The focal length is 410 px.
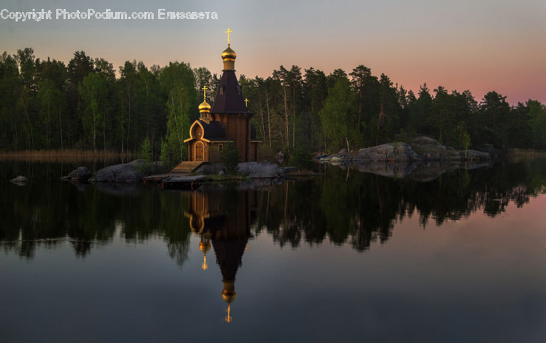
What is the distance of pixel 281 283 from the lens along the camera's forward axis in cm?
1095

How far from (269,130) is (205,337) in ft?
227

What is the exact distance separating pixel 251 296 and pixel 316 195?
18651 millimetres

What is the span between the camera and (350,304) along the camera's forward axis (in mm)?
9547

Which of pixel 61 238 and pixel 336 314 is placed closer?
pixel 336 314

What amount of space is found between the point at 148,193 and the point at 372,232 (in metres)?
17.8

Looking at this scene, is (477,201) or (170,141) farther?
(170,141)

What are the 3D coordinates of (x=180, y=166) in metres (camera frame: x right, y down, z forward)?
(-9.15, -0.48, 40.47)

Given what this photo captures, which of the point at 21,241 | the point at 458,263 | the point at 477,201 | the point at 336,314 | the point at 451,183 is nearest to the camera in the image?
the point at 336,314

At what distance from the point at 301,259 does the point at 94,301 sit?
20.4ft

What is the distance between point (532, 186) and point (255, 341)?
1430 inches

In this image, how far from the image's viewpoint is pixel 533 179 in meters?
41.8

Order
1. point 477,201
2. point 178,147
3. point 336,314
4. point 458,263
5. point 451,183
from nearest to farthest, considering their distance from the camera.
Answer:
1. point 336,314
2. point 458,263
3. point 477,201
4. point 451,183
5. point 178,147

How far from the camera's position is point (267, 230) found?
17.5 m

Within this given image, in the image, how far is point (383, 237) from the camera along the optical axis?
16.2m

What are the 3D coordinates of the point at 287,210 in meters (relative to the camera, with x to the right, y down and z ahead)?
(0.80, 2.12, 21.97)

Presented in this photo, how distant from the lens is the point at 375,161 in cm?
7969

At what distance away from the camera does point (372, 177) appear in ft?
139

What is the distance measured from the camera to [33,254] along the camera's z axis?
13688mm

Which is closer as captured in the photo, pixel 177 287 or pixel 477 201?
pixel 177 287

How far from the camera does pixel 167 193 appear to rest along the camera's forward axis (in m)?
29.3

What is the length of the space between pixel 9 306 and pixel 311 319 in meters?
6.89

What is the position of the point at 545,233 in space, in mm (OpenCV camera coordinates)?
(11757, 2668, 17641)
